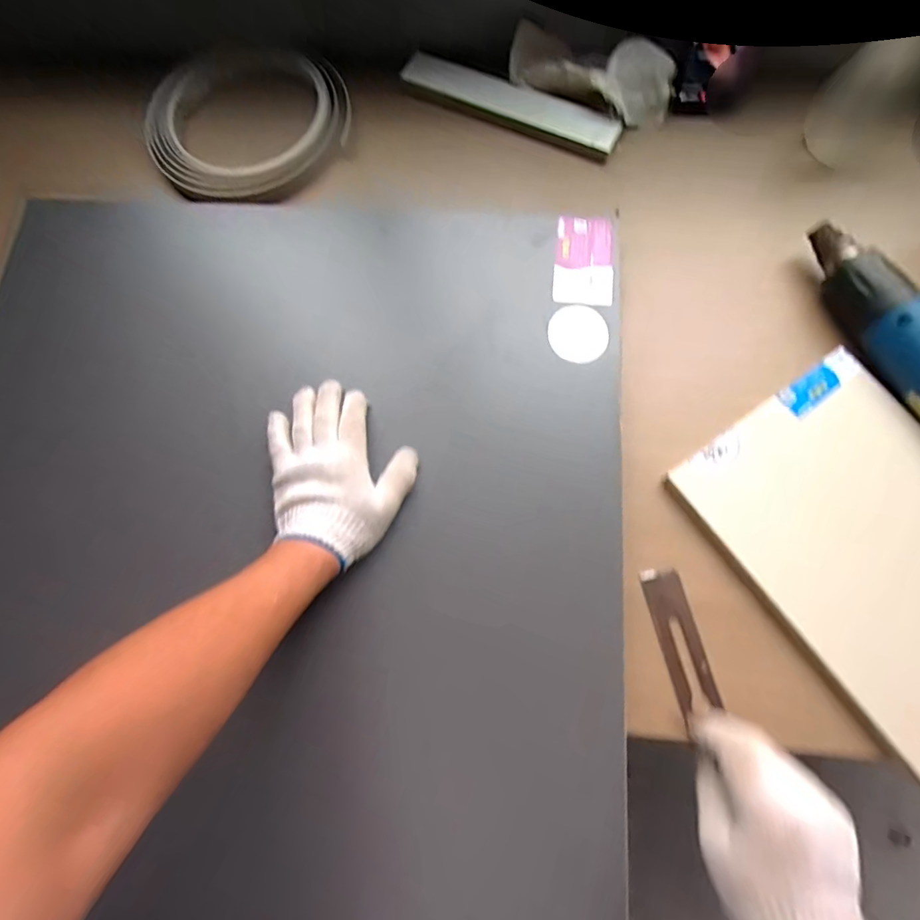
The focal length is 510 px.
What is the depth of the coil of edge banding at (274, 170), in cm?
67.7
